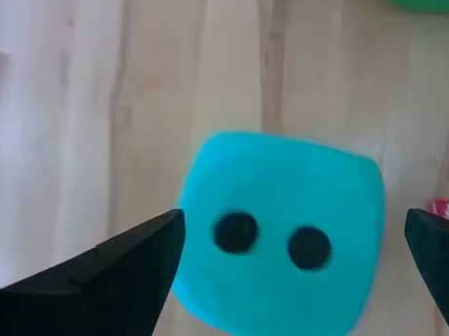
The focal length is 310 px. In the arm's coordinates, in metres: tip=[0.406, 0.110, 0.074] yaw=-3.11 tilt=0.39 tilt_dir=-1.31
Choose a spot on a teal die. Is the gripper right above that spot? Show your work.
Teal die: at (281, 229)
Where the gripper would land: (297, 220)
Gap right in the picture ≈ -0.006 m
Gap up in the picture ≈ -0.003 m
Picture right, in the arm's axes = (cos(yaw), sin(yaw)) = (cos(-3.11), sin(-3.11)) = (-1.000, -0.032)
Picture up, in the arm's axes = (-sin(yaw), cos(yaw)) = (0.032, -1.000)
Move = gap right * picture right + gap up * picture up = -0.006 * (-1.000, -0.032) + (-0.003) * (0.032, -1.000) = (0.006, 0.003) m
New position = tip + move = (0.406, 0.110) + (0.006, 0.003) = (0.412, 0.113) m
Length of the move = sqrt(0.006^2 + 0.003^2) = 0.007 m
Lined up (within 0.02 m)? 0.007 < 0.02, so yes
